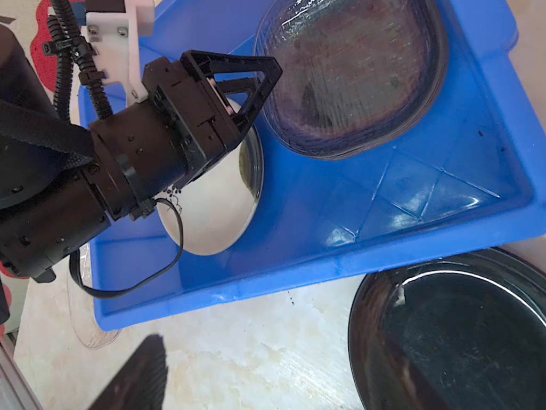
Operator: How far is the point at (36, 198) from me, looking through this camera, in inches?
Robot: The point at (36, 198) sits about 7.2in away.
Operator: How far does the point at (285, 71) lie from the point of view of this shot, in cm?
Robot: It's roughly 29.8cm from the lens.
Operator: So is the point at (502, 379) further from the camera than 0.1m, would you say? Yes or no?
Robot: yes
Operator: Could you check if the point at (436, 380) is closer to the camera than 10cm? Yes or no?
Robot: no
